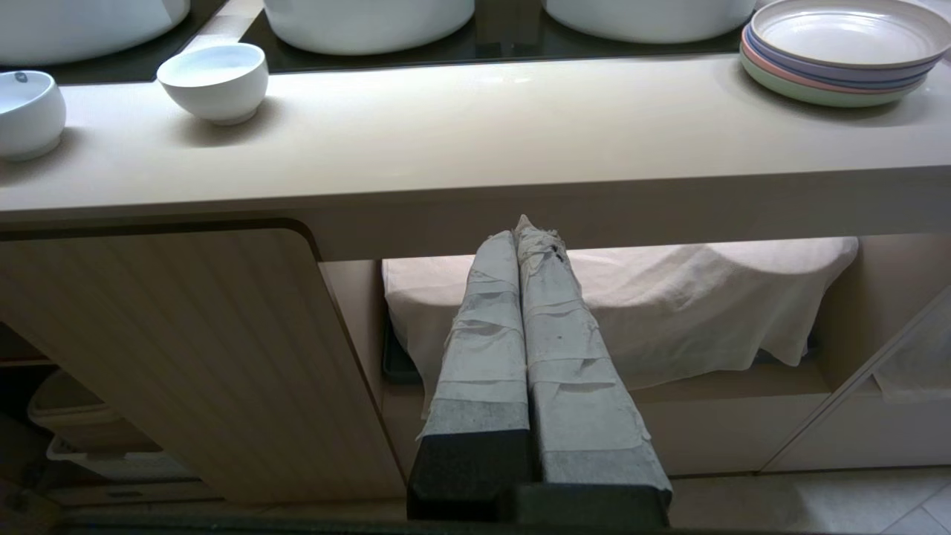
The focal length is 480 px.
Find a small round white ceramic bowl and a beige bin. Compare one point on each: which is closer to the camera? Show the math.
Small round white ceramic bowl: at (212, 69), depth ≈ 54.7 cm
Beige bin: at (67, 409), depth ≈ 87.3 cm
Depths: 54.7 < 87.3
Closer: small round white ceramic bowl
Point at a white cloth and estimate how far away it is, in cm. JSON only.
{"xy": [692, 303], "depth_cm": 74.5}
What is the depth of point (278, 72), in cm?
63.1
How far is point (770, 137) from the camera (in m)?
0.50
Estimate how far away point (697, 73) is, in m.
0.61
